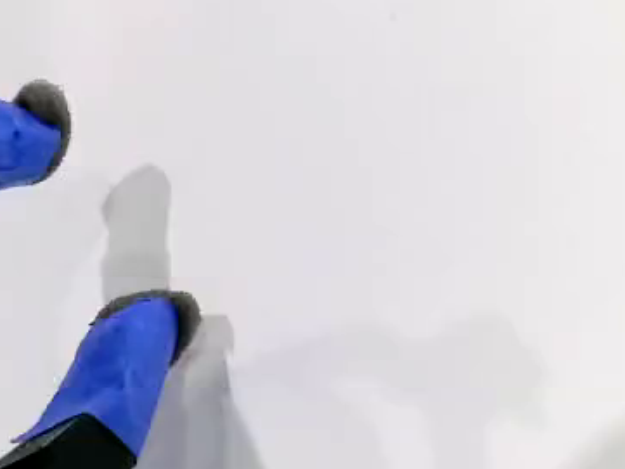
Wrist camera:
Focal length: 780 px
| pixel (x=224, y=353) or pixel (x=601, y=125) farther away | Pixel (x=224, y=353) |
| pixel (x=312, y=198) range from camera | 0.14 meters |
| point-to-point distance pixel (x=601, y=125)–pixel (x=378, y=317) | 0.05 meters |
